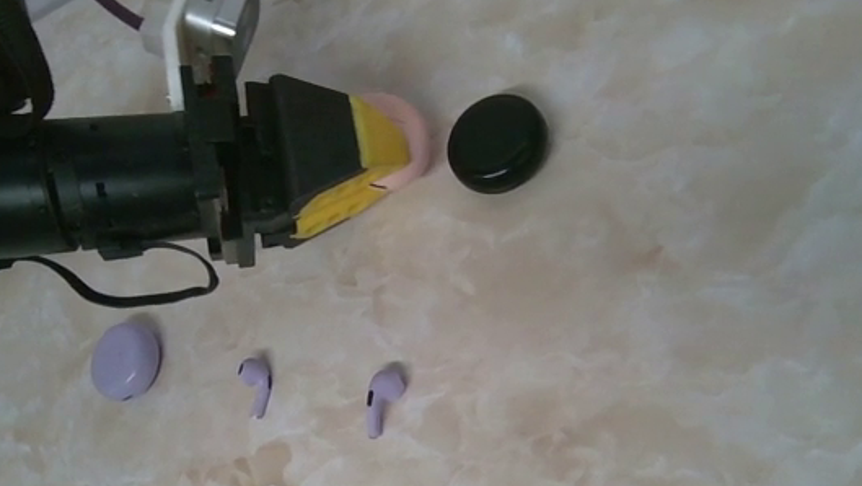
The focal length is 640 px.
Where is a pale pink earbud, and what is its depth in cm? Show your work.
Location: (255, 369)
Edge pixels: (250, 357), (266, 410)
Span in pixels = √((266 − 250)² + (410 − 357)²) = 55 px
Real span ≈ 3.0 cm
Depth = focal length × real span / span in pixels = 640 × 3.0 / 55 = 34.9 cm
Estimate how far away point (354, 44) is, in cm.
38.8
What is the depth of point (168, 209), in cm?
26.3
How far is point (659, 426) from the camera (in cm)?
25.3
